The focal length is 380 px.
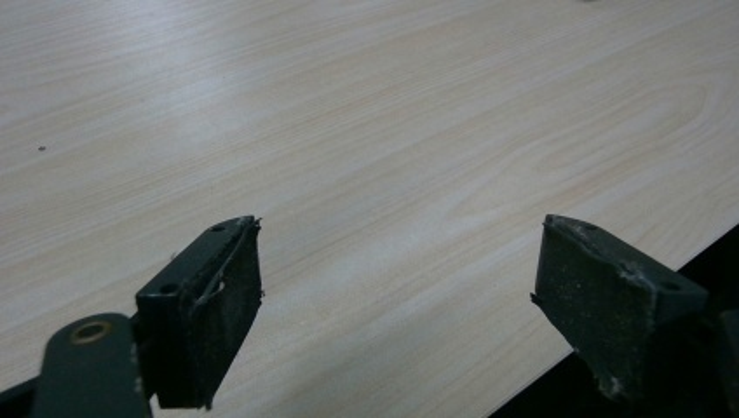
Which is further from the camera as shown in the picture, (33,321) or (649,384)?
(33,321)

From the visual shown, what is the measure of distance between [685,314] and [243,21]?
266 mm

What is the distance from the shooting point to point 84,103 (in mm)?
196

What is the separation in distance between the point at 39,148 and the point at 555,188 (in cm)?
24.4

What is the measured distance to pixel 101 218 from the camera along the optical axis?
0.516ft

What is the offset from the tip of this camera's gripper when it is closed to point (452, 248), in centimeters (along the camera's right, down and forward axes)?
(2.4, 0.9, 4.2)

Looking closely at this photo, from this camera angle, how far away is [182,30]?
23.7cm

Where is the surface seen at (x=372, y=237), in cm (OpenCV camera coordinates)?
(0.1, 1.2, 15.7)

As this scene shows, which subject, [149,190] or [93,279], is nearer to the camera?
[93,279]

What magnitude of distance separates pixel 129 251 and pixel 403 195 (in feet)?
0.376

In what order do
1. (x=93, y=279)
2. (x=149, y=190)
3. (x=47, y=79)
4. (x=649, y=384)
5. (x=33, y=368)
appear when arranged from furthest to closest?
(x=47, y=79), (x=149, y=190), (x=93, y=279), (x=33, y=368), (x=649, y=384)

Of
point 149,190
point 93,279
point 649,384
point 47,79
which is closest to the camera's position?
point 649,384

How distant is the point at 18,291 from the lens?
138 mm

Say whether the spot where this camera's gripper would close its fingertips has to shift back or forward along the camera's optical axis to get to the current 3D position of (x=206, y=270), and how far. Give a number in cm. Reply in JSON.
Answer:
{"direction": "back", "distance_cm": 4.2}

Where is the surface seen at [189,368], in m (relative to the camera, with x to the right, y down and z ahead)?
(-0.031, 0.027, 0.065)

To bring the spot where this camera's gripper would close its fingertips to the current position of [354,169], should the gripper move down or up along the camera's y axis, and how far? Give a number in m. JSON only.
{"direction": "up", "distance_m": 0.026}

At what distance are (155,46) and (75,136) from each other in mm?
78

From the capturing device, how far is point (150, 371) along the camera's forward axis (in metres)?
0.064

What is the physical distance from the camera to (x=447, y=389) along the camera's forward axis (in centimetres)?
12.6

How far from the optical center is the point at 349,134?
190 mm

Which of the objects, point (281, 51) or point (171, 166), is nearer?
point (171, 166)

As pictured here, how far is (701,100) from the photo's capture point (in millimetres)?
216

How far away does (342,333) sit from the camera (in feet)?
0.442

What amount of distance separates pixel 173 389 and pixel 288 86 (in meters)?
0.175

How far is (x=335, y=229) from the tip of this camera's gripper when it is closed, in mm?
51

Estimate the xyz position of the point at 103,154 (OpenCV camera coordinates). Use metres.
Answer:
(-0.126, -0.026, 0.178)
